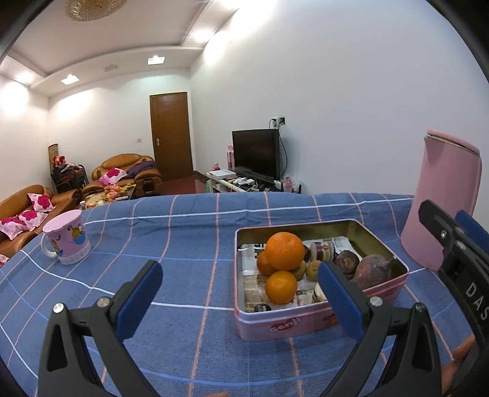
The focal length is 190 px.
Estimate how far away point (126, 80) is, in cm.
290.1
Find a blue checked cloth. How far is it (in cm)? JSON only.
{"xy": [187, 347], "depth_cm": 13.9}
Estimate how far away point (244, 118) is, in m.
2.064
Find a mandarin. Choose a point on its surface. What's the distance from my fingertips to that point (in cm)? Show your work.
Where the fingertips would meet: pixel (238, 257), depth ≈ 13.1 cm
Mandarin: pixel (284, 248), depth ≈ 19.9 cm
Ahead = object depth - fingertip depth = 19.9 - 13.1 = 6.8 cm
Right of the fingertips ≈ 5.0 cm
Down from the fingertips ≈ 0.9 cm
Total distance = sqrt(ahead^2 + right^2 + down^2) = sqrt(6.8^2 + 5.0^2 + 0.9^2) = 8.5 cm
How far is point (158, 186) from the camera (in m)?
3.091
